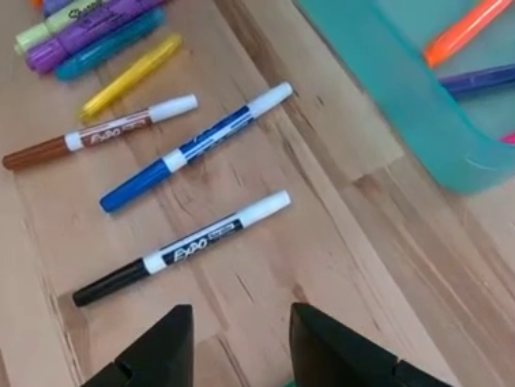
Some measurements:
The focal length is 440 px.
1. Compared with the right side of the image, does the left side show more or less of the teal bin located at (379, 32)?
less
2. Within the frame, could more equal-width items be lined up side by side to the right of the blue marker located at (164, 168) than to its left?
yes
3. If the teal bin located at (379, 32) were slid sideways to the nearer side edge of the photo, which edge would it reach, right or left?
right
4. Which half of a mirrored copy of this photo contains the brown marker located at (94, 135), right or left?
right
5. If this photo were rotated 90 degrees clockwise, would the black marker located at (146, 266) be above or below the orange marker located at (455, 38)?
above
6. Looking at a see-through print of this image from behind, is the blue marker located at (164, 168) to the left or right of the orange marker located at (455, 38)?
right
